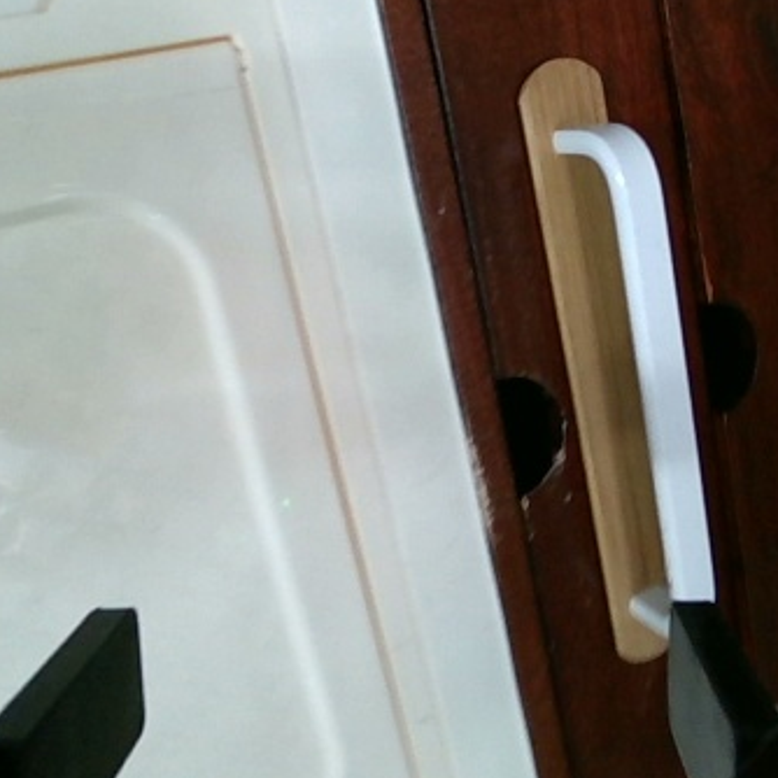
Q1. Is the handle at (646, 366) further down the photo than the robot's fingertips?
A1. No.

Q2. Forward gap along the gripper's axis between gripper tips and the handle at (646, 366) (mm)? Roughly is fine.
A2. That'd be 106 mm.

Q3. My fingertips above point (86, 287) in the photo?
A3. No.

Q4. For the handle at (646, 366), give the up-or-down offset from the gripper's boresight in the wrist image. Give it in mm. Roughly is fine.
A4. You need 11 mm up.

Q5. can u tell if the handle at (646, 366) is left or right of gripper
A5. I'd say right.

